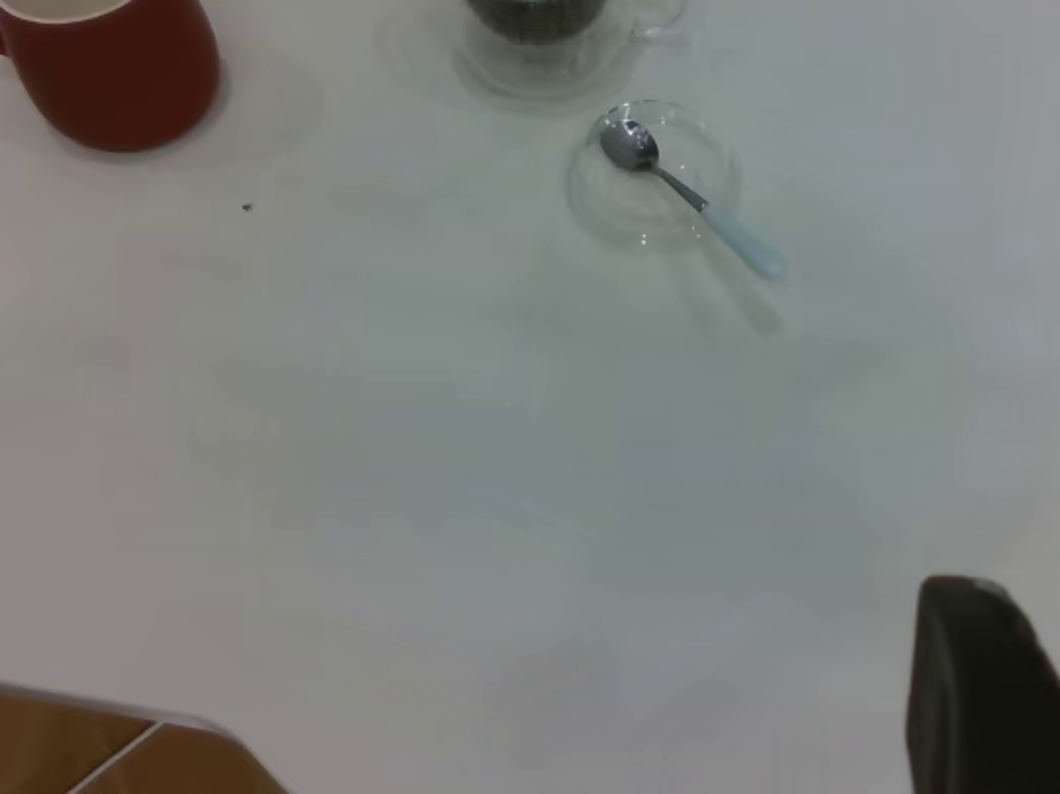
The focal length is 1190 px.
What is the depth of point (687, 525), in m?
0.50
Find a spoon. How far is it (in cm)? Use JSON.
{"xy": [628, 143], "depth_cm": 59.9}
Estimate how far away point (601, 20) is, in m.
0.65
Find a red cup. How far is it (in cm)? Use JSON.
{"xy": [102, 30], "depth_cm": 53.9}
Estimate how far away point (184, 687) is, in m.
0.46
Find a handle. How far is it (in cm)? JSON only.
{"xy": [763, 257], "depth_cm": 56.4}
